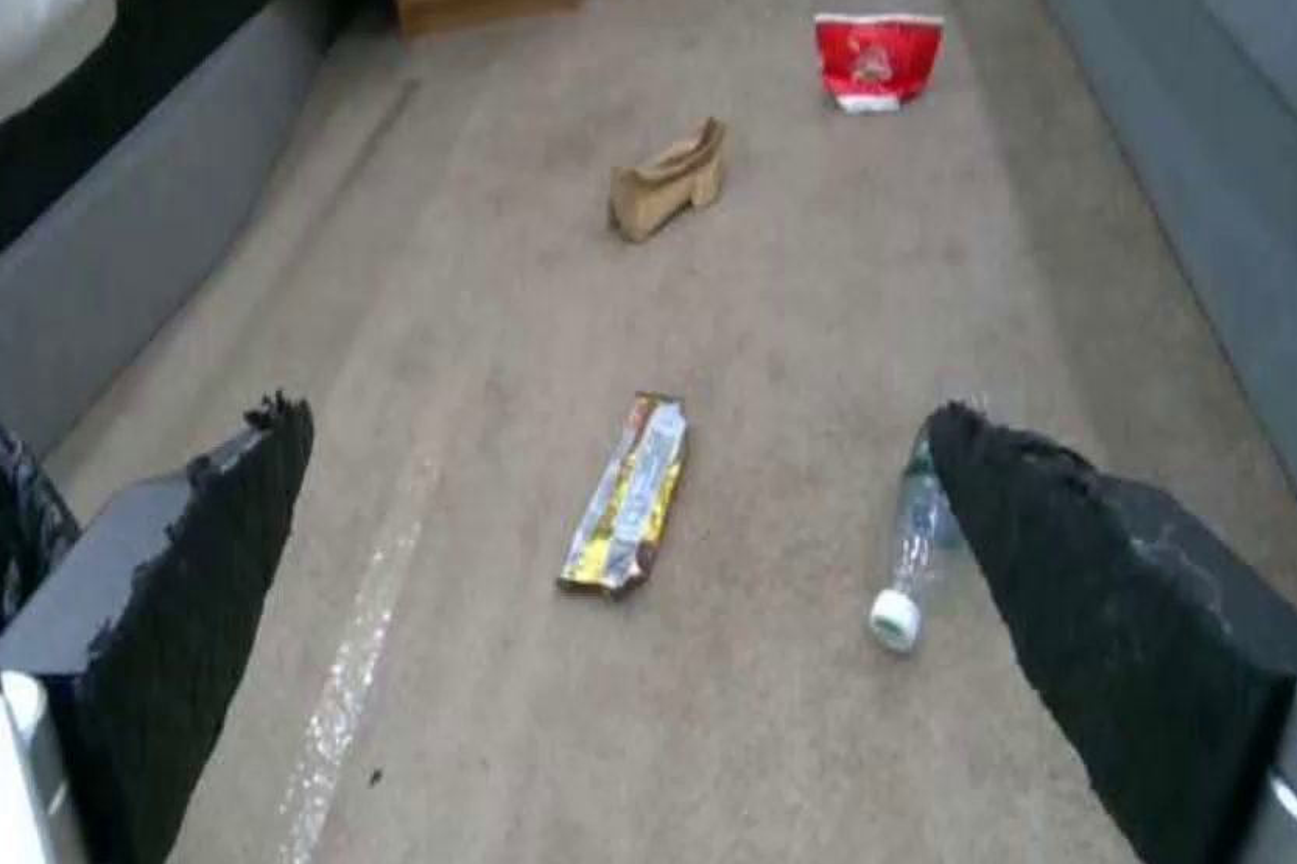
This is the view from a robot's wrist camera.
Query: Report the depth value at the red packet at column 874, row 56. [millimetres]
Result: Looks like 1027 mm.
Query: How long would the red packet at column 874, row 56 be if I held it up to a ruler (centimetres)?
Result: I'd guess 14.3 cm.
